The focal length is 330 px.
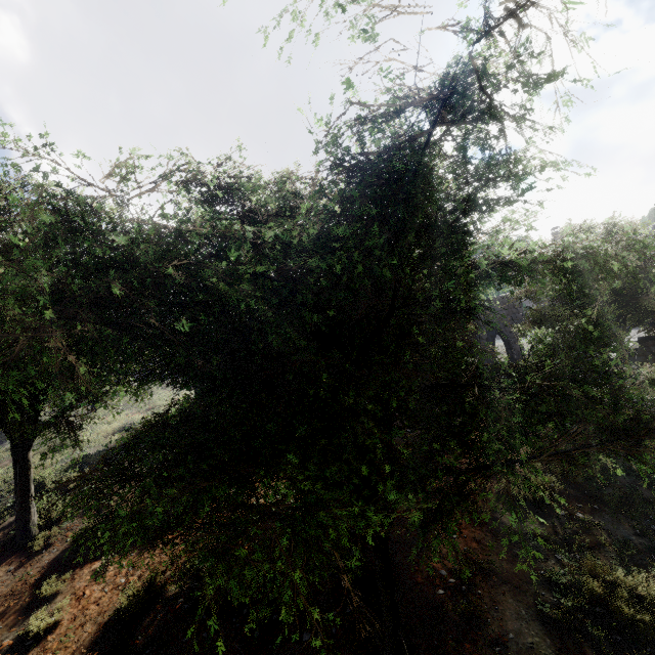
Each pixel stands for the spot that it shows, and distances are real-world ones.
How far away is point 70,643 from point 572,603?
8.85 metres

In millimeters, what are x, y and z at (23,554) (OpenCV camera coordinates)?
(-7757, 5775, 8344)

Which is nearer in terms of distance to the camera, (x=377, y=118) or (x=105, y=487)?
(x=377, y=118)

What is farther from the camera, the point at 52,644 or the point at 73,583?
the point at 73,583

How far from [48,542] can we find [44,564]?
821 millimetres

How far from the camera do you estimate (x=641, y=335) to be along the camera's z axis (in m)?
18.2

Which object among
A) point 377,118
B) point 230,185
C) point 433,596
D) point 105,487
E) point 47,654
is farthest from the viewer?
point 47,654

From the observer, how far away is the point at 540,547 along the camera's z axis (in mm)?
6266

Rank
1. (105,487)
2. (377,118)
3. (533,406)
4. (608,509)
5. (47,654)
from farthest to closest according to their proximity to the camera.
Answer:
(608,509) → (47,654) → (105,487) → (533,406) → (377,118)

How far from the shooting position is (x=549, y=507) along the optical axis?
23.4ft

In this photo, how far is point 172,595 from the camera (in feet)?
21.3

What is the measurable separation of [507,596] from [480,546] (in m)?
0.96

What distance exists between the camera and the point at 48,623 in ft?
21.2

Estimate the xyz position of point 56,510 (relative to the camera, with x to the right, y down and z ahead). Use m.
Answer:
(-8.14, 5.49, 9.84)

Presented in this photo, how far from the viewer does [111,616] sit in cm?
637

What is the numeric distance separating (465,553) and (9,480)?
51.4 feet

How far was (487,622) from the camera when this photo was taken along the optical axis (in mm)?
5137

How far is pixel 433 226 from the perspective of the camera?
241cm

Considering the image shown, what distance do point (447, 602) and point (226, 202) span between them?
7.30 m

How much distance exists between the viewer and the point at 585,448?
277cm

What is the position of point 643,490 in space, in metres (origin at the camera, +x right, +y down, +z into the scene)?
(7.32, 3.79, 7.59)

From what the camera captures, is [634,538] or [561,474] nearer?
[634,538]

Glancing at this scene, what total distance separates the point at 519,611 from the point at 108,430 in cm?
1730
